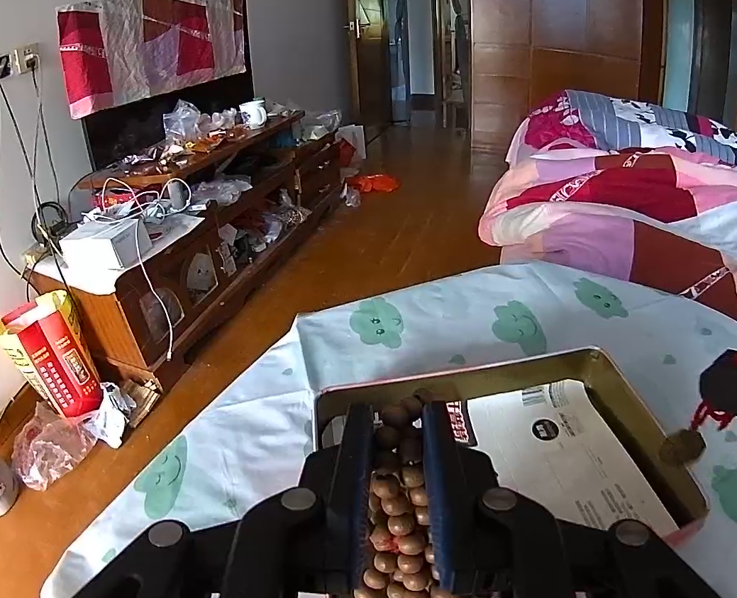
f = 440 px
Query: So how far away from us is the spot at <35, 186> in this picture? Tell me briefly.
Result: 0.977 metres.
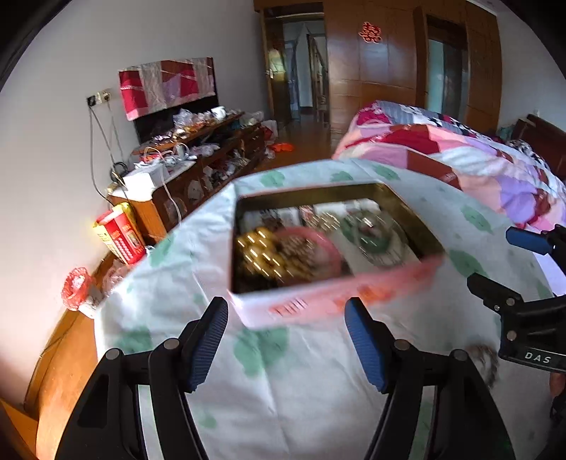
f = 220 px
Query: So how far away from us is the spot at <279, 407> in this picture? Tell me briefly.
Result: 0.124 metres.
